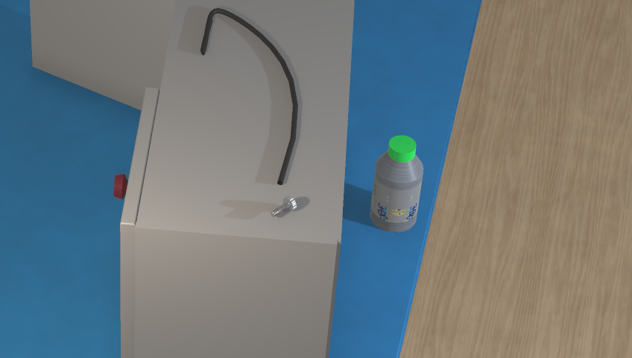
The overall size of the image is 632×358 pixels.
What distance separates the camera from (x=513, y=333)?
311.1 cm

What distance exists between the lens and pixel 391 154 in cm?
200.8

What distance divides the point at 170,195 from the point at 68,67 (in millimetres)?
500

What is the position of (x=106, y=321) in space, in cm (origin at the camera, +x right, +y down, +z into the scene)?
(-21.9, 14.9, 193.3)

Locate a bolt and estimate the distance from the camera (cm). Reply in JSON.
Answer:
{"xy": [286, 204], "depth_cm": 173.8}

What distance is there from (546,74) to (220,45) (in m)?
1.803

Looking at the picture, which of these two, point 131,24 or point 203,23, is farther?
point 131,24

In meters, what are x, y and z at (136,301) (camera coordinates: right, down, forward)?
(-0.173, 0.118, 1.780)

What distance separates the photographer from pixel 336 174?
1788 millimetres

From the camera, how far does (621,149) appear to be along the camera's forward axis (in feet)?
11.439

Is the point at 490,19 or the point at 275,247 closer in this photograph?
the point at 275,247

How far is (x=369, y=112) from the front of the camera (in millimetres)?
2215

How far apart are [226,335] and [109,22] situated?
0.484 m

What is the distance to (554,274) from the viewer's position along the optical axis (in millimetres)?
3224

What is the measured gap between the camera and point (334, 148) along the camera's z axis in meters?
1.818

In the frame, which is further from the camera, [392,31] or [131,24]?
[392,31]

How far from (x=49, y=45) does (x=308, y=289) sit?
0.598m

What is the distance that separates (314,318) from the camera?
1.784 m
